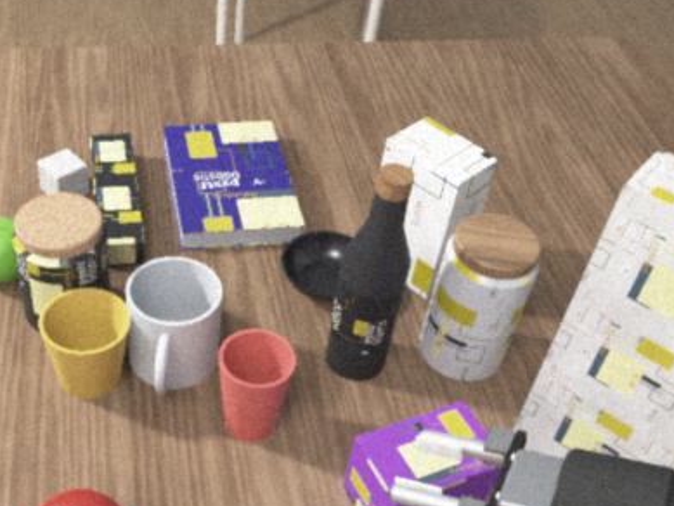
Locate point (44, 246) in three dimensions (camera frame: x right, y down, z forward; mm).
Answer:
(-264, -6, 800)

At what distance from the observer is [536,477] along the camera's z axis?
543 mm

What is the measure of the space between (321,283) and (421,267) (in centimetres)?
10.7

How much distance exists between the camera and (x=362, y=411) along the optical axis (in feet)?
2.850

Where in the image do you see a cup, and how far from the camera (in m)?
(85, 331), 0.853 m

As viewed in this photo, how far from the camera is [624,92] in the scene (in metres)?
1.358

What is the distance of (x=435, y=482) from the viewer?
730 mm

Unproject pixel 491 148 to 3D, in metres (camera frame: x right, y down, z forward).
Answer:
(0.196, -0.134, 1.217)

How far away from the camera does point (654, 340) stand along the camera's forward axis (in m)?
0.702

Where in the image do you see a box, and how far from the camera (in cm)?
[118,198], 99.8 cm

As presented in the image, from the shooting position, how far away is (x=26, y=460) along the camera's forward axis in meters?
0.774

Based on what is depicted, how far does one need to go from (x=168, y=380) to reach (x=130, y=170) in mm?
306

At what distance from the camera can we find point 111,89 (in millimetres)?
1213

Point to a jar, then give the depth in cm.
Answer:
(59, 250), 80.2 cm

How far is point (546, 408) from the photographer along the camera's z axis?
0.803 meters

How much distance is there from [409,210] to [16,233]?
1.288 feet
